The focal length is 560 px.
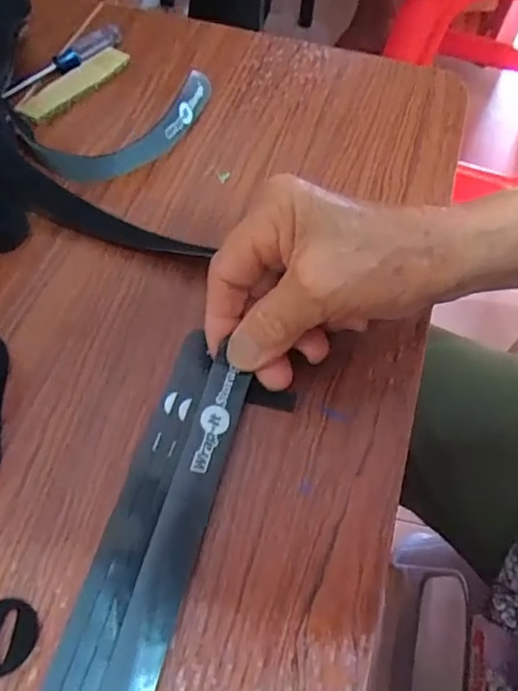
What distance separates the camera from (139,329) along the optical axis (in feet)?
0.934

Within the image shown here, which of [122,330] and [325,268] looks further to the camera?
[122,330]

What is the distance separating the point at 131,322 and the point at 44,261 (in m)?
0.068

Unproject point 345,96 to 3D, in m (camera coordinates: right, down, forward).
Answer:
(0.060, -0.171, 0.382)

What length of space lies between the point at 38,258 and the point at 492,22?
1164 mm

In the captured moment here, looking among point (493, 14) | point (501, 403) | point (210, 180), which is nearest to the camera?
point (210, 180)

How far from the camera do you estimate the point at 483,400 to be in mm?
392

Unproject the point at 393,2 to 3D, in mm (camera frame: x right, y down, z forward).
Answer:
(249, -637, 1026)

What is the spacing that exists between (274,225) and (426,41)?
2.428 feet

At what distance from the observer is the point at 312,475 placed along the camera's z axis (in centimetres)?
25.3

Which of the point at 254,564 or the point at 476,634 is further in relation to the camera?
the point at 476,634

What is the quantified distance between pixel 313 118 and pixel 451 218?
0.590 ft

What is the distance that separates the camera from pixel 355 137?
1.187 feet

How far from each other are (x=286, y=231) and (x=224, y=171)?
135 millimetres

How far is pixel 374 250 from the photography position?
0.220 meters

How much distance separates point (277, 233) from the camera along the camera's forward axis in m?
0.231

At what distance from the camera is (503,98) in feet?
3.747

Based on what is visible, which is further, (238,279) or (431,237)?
(238,279)

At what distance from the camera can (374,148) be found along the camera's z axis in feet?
1.170

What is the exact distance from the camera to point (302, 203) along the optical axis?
0.745 ft

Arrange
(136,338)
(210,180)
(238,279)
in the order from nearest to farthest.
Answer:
(238,279), (136,338), (210,180)

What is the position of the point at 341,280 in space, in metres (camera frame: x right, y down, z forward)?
(0.032, -0.026, 0.218)

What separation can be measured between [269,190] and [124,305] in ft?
0.344
